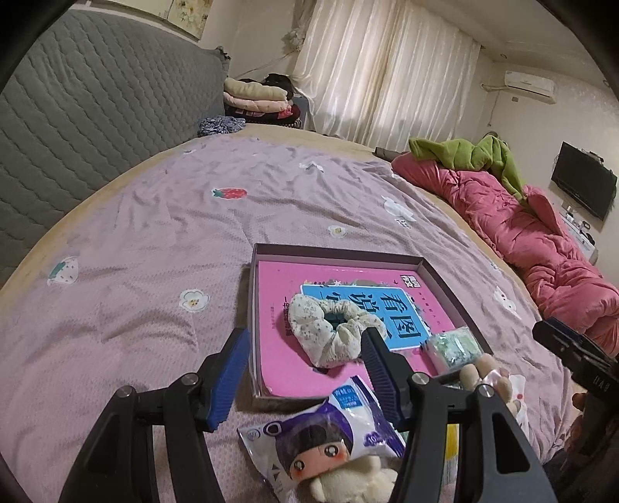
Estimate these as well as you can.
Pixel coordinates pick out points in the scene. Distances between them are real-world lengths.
distance from the spot at pixel (383, 373) to the spot at pixel (361, 195) is roughly 59.3 cm
Judging by eye, the spot at pixel (501, 272) is 50.7 cm from the camera.
The distance from the camera to the spot at pixel (476, 254) is 54.7 cm.
The straight-line distance between the spot at pixel (474, 310) and the spot at pixel (501, 272) is 29.7 cm.
The distance from the camera to the spot at pixel (361, 195) is 61.1 cm.
